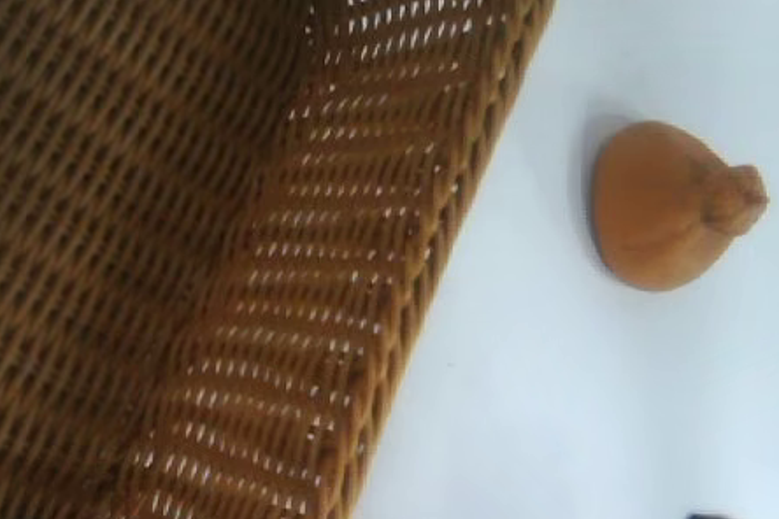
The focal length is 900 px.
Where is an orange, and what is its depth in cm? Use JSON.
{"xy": [671, 206], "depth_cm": 43.4}
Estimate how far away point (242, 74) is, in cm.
30.4
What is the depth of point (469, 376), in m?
0.402
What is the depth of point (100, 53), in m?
0.273
